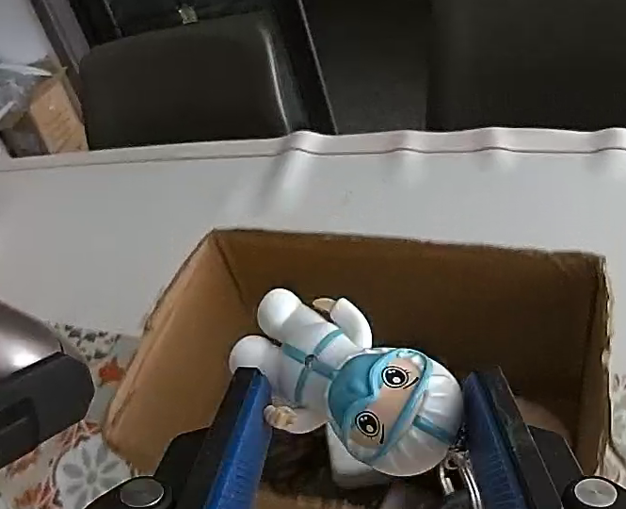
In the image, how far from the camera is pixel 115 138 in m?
0.84

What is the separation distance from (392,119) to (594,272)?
1728 mm

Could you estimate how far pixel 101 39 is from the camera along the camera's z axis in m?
1.80

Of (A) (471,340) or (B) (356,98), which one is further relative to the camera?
(B) (356,98)

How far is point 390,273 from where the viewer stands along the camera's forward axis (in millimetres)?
320

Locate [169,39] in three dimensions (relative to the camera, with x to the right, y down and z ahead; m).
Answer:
(-0.202, -0.294, 0.747)

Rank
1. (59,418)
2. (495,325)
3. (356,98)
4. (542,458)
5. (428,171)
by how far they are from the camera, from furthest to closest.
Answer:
1. (356,98)
2. (428,171)
3. (495,325)
4. (59,418)
5. (542,458)

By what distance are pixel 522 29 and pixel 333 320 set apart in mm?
675

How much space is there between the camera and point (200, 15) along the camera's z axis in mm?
1691

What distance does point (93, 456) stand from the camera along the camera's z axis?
0.44 metres

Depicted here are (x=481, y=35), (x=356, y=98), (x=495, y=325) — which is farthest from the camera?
(x=356, y=98)

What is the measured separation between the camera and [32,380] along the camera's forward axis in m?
0.12

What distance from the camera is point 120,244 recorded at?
631 millimetres

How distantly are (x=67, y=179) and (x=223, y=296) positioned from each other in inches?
20.44

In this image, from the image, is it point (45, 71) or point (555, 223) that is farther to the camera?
point (45, 71)

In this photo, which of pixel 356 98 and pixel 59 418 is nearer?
pixel 59 418

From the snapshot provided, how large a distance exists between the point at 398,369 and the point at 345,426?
0.01 meters

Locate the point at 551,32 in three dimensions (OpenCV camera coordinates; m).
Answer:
(0.300, -0.283, 0.657)

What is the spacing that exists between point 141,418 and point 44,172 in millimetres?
645

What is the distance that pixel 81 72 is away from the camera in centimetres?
83.0

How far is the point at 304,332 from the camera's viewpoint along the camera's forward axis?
0.12 metres

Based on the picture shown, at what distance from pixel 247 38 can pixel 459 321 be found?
1.673ft

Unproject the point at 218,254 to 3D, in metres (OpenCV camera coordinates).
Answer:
(-0.059, 0.000, 0.361)
